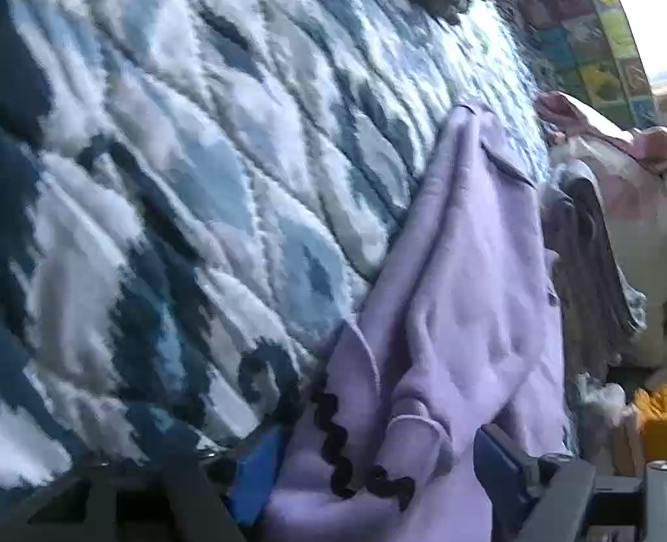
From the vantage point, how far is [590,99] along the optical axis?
1.560 m

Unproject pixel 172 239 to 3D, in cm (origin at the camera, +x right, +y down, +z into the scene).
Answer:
(-4.3, -0.9, 12.6)

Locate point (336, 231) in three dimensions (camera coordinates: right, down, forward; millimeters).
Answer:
(1, -16, 194)

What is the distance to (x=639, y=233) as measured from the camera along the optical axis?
0.864 meters

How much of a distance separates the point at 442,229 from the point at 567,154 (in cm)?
96.5

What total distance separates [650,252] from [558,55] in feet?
3.355

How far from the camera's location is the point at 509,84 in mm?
833

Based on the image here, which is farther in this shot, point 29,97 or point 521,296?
point 521,296

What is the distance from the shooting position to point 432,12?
0.430 metres

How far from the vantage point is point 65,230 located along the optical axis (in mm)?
99

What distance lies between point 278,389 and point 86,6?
129 millimetres

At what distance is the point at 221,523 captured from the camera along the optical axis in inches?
2.74

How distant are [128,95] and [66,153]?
0.091 feet

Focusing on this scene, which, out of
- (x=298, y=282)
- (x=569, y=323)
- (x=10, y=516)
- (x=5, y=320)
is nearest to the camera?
(x=10, y=516)

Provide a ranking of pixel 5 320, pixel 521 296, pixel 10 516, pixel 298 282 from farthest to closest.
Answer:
pixel 521 296 > pixel 298 282 > pixel 5 320 > pixel 10 516

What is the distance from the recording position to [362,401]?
6.12 inches

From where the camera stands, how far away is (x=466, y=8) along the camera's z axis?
45.7cm

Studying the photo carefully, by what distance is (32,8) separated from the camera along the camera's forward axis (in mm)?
95

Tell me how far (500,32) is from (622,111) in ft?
2.761

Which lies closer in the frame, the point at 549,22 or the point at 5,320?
the point at 5,320

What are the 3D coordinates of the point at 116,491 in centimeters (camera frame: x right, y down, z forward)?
(-4.1, 3.9, 7.6)

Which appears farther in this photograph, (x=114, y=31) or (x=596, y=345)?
(x=596, y=345)

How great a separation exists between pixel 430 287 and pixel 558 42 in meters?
1.719
